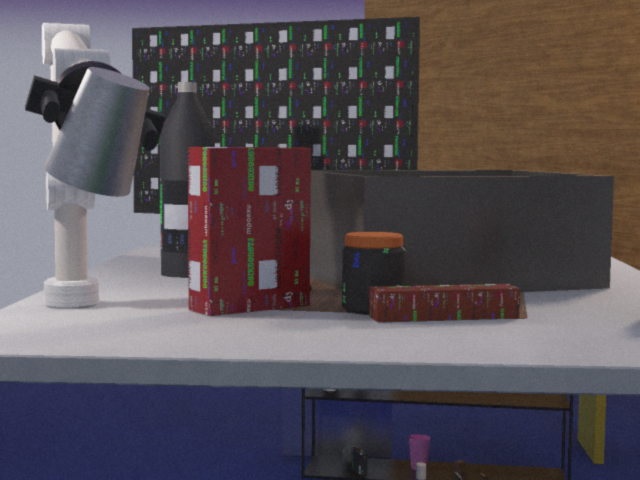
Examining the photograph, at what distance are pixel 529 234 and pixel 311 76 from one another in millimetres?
543

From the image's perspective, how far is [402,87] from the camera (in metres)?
1.775

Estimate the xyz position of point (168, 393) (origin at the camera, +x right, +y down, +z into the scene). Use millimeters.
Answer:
(-690, 699, 4685)

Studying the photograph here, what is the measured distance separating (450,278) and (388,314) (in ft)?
0.814

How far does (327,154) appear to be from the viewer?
1.840 meters

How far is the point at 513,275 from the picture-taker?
150.3cm

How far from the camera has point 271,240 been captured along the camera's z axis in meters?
1.325

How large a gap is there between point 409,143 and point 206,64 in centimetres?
42.3

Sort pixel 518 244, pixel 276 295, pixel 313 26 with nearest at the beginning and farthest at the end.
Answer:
pixel 276 295 < pixel 518 244 < pixel 313 26

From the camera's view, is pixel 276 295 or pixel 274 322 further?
pixel 276 295

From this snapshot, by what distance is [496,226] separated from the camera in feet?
4.878

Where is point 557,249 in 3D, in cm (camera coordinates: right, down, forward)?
(35.1, 1.4, 152.2)

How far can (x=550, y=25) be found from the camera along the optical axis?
5899 millimetres

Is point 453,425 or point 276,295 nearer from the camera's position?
point 276,295

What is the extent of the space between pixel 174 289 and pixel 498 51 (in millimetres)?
5041

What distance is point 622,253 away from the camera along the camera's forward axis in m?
5.578

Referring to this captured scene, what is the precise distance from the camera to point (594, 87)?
567.2 cm
